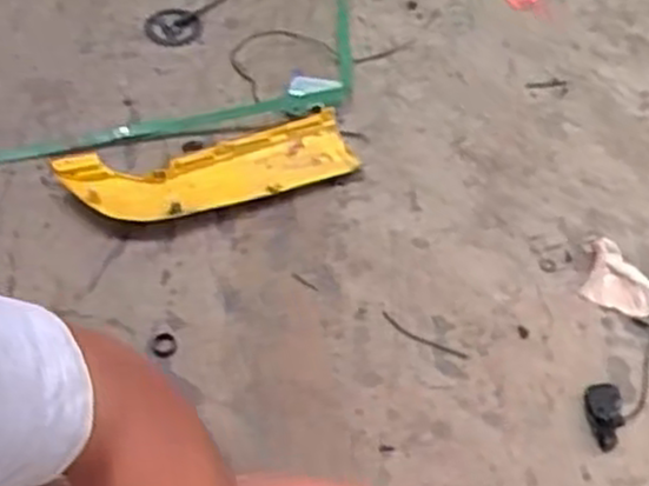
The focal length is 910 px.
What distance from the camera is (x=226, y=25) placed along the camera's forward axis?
51.54 inches

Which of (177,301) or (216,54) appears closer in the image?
(177,301)

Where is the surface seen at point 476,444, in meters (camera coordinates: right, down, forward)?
(0.169, 0.224, 1.009)

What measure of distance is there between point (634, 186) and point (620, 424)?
0.37 m

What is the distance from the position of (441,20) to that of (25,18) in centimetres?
60.9

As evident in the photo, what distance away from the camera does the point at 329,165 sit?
119.7cm

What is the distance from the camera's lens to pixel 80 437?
390 millimetres

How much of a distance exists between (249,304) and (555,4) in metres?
0.72

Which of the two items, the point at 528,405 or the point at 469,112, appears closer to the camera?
the point at 528,405

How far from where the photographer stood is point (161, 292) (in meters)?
1.09

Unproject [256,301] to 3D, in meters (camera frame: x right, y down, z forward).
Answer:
(-0.082, 0.071, 1.087)

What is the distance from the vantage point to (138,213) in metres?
1.12

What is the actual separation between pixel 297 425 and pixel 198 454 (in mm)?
604

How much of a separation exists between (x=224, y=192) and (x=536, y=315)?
0.42 meters

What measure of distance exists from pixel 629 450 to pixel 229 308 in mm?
483

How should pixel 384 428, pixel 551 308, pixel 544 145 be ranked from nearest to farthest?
pixel 384 428
pixel 551 308
pixel 544 145

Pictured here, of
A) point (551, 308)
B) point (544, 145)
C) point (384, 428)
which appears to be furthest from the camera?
point (544, 145)

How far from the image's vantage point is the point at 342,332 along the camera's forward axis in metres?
1.07

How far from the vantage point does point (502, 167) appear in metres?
1.24

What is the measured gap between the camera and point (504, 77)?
52.79 inches

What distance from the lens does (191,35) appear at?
4.232 ft

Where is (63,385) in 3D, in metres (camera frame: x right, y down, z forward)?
(-0.112, 0.061, 0.385)

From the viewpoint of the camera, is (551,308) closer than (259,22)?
Yes
